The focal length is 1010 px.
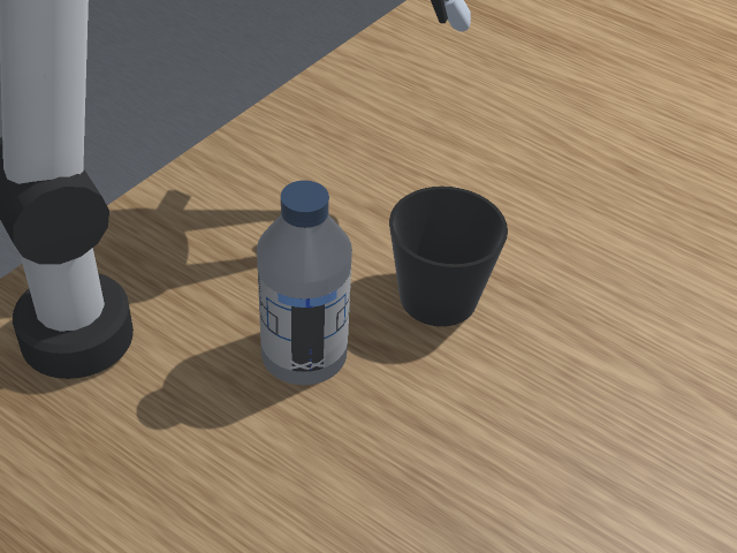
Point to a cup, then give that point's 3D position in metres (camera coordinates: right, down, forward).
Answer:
(445, 240), at (0.059, -0.028, 0.780)

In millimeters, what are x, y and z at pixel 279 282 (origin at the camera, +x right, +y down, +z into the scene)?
(-57, 4, 646)

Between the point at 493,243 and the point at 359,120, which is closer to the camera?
the point at 493,243

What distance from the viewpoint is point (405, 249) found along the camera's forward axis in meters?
0.706

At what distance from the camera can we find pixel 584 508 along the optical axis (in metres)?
0.654

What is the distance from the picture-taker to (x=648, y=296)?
2.596 feet

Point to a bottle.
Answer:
[304, 288]

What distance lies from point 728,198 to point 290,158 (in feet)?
1.266

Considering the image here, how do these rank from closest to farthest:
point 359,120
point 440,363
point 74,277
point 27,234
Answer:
point 27,234, point 74,277, point 440,363, point 359,120

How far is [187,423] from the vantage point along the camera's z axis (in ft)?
2.255

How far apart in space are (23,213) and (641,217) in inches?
19.93

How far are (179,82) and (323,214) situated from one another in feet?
6.537

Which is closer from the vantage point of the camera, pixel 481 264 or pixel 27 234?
pixel 27 234

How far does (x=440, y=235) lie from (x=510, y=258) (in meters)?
0.072

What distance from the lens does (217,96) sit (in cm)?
248.9

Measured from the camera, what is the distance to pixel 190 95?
2.487 m

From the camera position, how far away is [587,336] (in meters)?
0.759

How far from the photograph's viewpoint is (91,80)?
250.9 centimetres

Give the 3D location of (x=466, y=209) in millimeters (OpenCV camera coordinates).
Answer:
(74, -51, 759)
